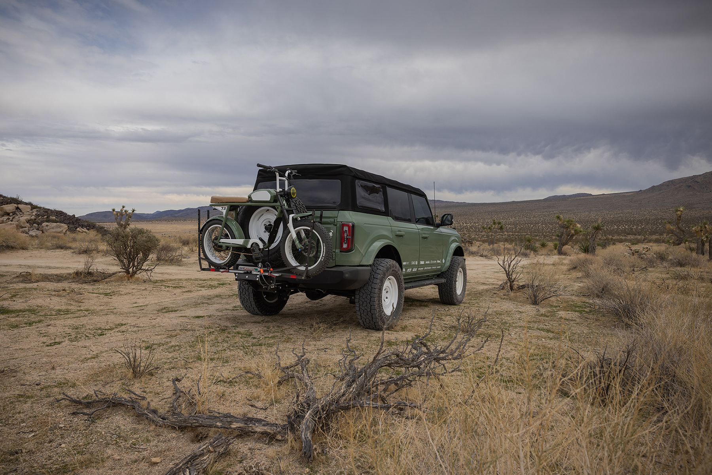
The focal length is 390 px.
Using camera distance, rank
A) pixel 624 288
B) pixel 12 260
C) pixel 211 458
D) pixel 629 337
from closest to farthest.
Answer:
pixel 211 458, pixel 629 337, pixel 624 288, pixel 12 260

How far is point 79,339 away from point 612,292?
29.5ft

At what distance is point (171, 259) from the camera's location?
16.7 metres

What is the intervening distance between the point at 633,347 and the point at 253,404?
3338 mm

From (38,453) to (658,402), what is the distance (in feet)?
14.5

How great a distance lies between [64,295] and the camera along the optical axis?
802cm

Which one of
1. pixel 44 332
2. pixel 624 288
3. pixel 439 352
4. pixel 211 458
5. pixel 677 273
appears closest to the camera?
pixel 211 458

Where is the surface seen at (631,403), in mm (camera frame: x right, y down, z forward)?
(1451, 874, 2066)

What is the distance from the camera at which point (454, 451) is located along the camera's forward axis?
2.11 meters

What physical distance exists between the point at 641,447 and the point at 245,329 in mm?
4922

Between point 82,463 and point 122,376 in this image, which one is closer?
point 82,463

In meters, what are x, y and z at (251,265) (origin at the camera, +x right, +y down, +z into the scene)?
(-1.40, 0.37, 5.25)

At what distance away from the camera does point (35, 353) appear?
447 cm

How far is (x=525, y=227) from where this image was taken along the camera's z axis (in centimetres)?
6288

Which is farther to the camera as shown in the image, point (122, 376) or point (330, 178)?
point (330, 178)

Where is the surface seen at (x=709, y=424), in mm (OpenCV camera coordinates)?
(1636, 863, 1812)

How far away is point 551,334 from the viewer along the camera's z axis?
5617 mm

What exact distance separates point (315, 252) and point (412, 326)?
220 centimetres

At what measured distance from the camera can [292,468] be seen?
8.00 ft

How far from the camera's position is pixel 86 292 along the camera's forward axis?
8680 mm

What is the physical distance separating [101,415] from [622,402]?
3667 mm

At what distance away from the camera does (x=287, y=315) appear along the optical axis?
6.92 m

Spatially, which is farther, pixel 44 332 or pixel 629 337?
pixel 44 332
